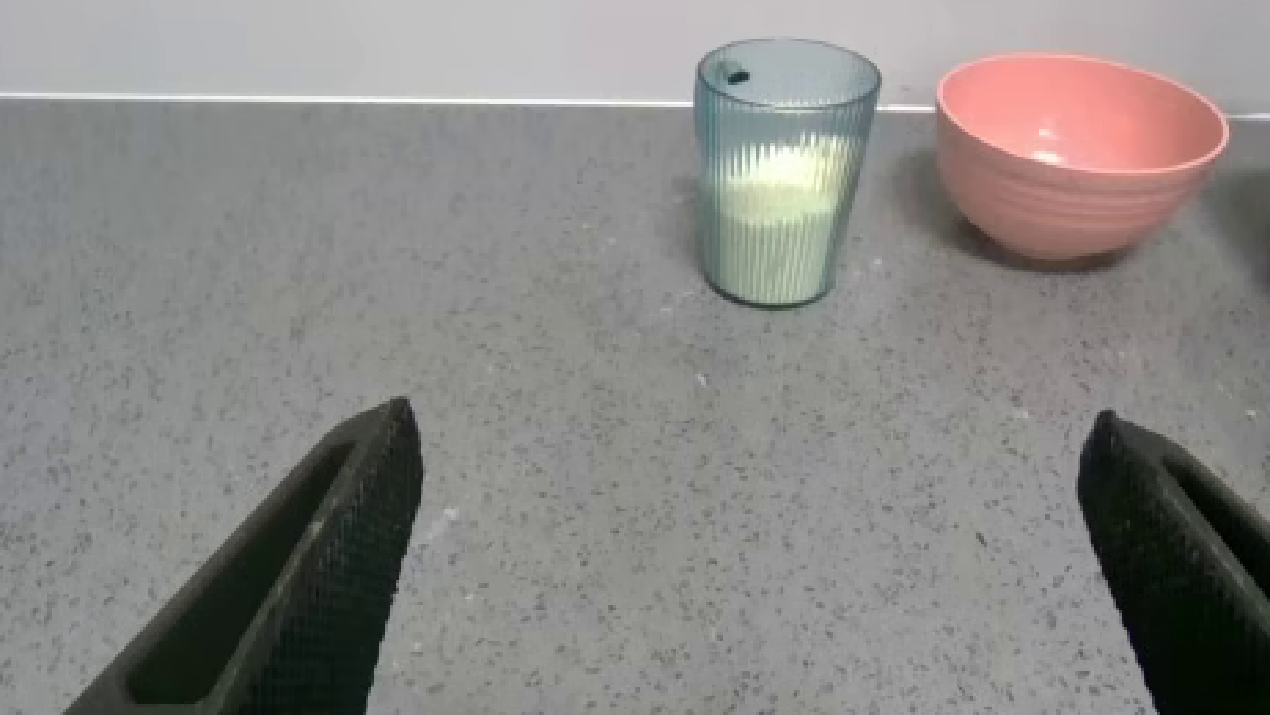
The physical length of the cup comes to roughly 13.0 cm.
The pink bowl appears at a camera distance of 51.5 cm.
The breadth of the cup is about 7.3 cm.
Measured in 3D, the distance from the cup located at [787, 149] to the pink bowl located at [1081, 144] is 22.9 cm.
